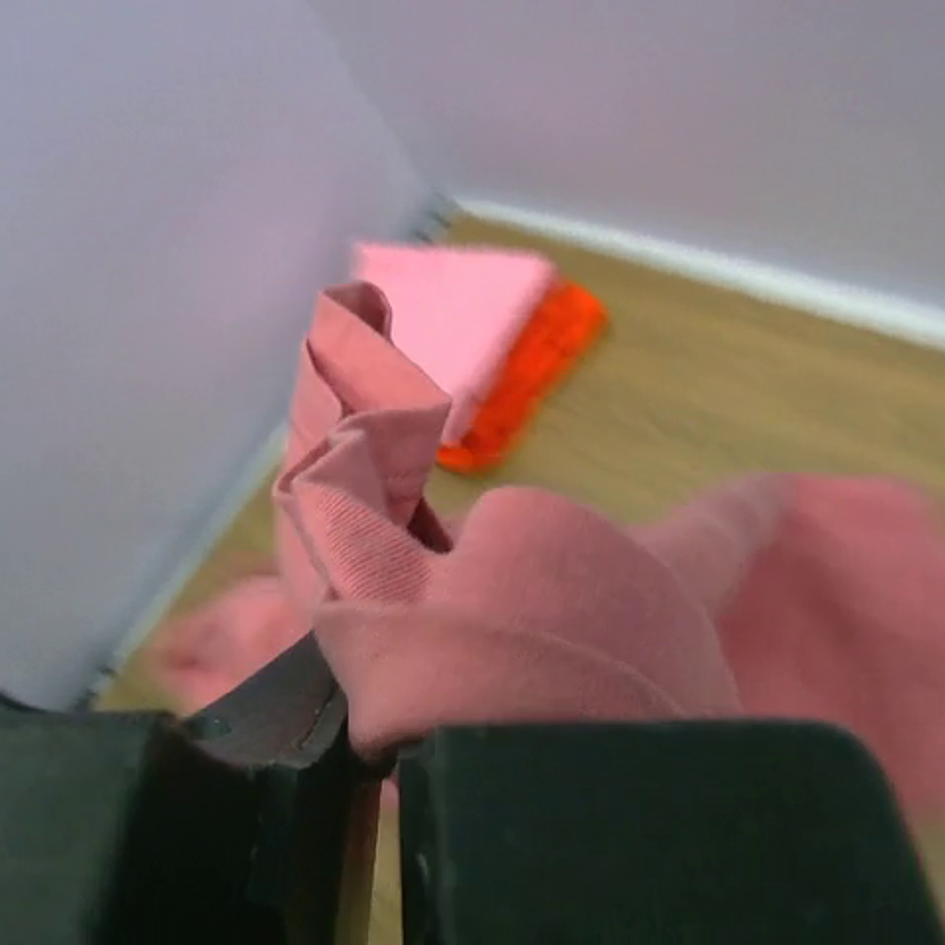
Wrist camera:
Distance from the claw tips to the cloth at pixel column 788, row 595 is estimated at 43.8 centimetres.
